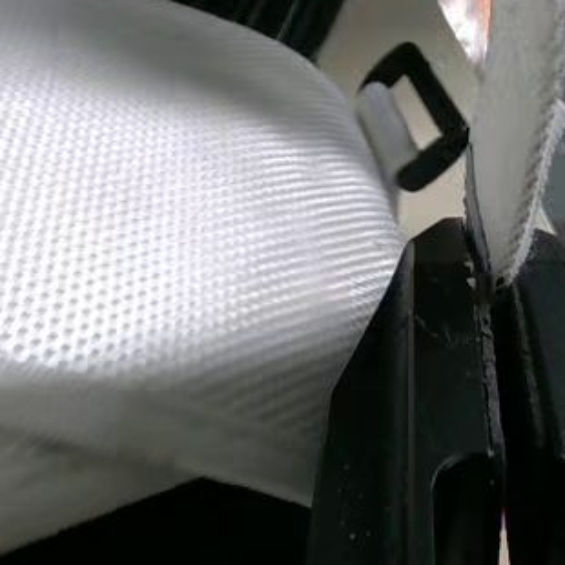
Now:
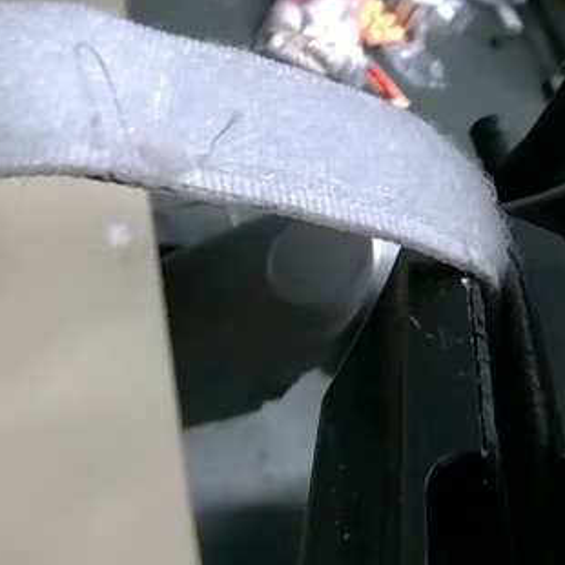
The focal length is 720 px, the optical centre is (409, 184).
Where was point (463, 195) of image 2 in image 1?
moved
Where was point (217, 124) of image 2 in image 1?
moved
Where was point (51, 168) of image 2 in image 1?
moved
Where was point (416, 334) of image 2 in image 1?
on the gripper
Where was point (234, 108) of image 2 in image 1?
moved
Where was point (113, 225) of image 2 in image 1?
hidden
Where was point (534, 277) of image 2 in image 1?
on the gripper
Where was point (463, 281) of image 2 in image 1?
on the gripper
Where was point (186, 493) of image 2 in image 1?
out of view
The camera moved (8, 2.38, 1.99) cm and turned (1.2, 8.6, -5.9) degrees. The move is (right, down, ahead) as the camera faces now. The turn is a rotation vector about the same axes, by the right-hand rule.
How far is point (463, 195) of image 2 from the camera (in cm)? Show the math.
Match in image 1: it moved, so can't triangulate
Depth by eye ≈ 7.8 cm
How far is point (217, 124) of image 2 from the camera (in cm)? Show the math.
Match in image 1: it moved, so can't triangulate
Depth by eye ≈ 6.7 cm
